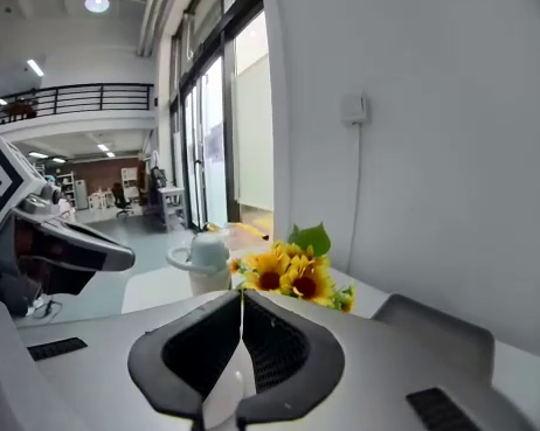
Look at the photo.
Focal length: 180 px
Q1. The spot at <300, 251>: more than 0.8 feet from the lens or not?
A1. yes

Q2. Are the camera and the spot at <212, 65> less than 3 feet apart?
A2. no

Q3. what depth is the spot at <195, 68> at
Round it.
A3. Roughly 6 feet.

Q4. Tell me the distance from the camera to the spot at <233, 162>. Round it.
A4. I'd say 6 feet.

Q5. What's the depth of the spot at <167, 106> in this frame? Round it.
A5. Approximately 11 feet.

